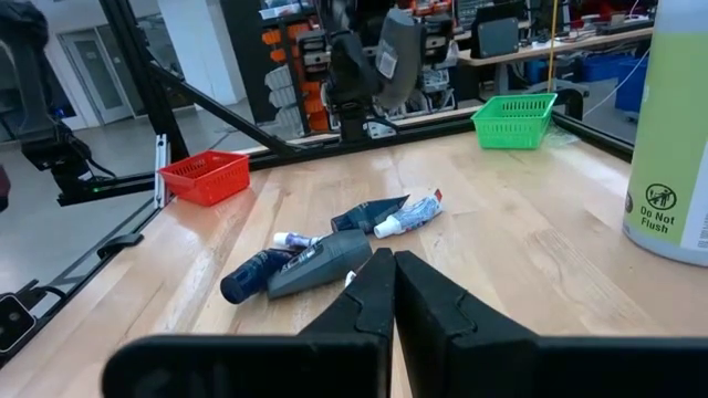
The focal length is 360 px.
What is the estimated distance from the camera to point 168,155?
69.3cm

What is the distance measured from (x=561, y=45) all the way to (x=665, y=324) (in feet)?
7.628

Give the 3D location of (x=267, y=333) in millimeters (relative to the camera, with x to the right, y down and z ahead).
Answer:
(-78, 117, 316)

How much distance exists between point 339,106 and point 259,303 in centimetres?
44.5

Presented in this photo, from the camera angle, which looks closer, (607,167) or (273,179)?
(607,167)

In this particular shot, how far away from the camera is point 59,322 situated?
0.389 m

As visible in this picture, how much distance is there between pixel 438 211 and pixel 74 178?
2.455 ft

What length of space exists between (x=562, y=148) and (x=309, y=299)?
1.512 ft

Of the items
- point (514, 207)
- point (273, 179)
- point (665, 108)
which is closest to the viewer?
point (665, 108)

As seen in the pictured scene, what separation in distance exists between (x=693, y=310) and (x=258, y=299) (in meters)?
0.359

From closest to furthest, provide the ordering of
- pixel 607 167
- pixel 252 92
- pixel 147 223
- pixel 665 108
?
pixel 665 108
pixel 607 167
pixel 147 223
pixel 252 92

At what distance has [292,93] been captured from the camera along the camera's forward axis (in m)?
2.671

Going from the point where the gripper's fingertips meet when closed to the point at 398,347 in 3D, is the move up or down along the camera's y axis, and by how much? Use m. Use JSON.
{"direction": "down", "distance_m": 0.094}

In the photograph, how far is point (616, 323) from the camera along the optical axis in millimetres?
259

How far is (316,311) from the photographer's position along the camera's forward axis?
0.330 meters

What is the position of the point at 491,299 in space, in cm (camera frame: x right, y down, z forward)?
(11.5, 8.3, 30.3)

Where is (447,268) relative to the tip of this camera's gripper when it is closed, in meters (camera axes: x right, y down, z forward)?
(0.079, 0.047, 0.242)

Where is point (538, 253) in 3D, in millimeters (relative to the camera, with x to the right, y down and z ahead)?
(177, 51, 345)

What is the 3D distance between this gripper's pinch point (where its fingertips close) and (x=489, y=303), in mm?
226

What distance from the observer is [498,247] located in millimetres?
365

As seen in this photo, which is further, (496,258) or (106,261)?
(106,261)

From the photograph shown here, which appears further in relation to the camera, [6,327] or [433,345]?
[6,327]

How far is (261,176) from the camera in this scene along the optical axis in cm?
70.3

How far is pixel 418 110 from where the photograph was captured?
2.363m

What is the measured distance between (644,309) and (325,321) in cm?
30.6

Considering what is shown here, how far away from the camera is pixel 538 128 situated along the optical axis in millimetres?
552

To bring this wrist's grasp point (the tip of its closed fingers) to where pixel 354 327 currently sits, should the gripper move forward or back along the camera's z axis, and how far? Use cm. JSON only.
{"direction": "back", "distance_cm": 4.9}
